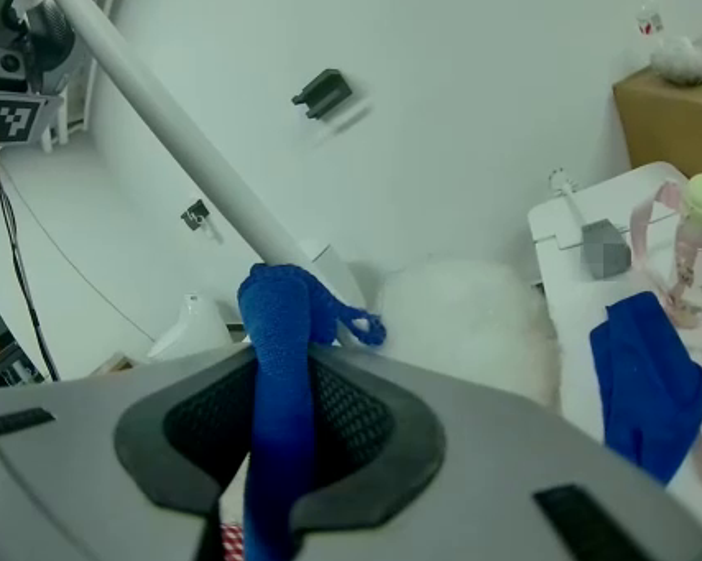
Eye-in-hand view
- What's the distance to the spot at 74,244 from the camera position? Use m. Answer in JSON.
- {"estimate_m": 1.304}
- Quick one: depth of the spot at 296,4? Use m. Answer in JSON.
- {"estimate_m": 0.505}
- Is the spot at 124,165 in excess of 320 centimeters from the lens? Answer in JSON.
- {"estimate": false}
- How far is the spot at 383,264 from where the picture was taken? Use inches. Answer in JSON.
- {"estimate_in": 44.0}
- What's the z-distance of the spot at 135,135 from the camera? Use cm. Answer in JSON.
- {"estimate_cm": 111.6}
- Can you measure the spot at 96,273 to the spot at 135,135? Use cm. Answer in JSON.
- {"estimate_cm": 128.7}
